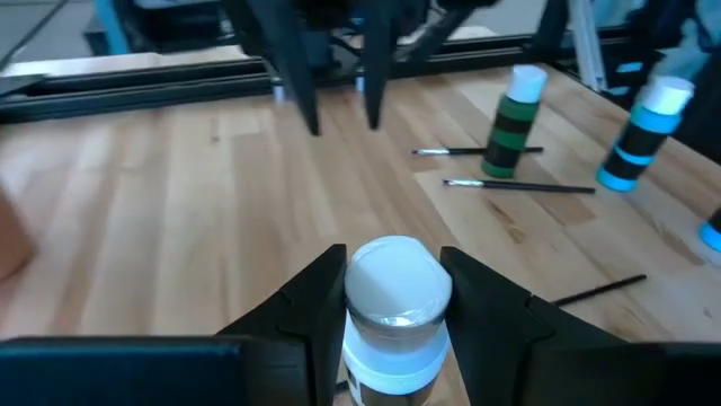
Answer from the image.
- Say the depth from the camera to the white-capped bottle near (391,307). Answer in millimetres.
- about 86 mm
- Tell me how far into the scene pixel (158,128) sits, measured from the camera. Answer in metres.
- about 0.400 m
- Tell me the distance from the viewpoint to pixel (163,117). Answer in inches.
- about 16.4 in
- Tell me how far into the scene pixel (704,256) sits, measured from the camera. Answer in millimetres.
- about 282 mm
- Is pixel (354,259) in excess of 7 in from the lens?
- no
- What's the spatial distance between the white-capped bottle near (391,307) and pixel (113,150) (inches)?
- about 15.4 in
